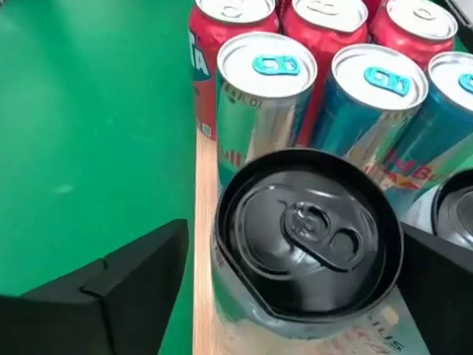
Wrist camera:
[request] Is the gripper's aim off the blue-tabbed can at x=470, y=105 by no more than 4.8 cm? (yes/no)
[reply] no
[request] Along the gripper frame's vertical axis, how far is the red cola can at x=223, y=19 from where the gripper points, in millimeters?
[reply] Go 80 mm up.
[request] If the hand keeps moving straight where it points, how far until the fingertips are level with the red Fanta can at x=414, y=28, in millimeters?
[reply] Still 146 mm.
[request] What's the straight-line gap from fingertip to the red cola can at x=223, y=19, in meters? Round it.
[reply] 0.16 m, roughly.
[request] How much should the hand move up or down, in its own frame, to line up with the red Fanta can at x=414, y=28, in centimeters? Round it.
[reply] Move 8 cm up.
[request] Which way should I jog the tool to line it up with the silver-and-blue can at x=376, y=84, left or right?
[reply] I'm going with right.
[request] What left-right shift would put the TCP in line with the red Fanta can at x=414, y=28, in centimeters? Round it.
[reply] I'd say 10 cm to the right.
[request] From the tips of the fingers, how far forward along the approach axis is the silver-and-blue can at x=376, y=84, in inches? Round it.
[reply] I'd say 3 in.
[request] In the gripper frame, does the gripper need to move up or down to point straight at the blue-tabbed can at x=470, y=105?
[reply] Go up.
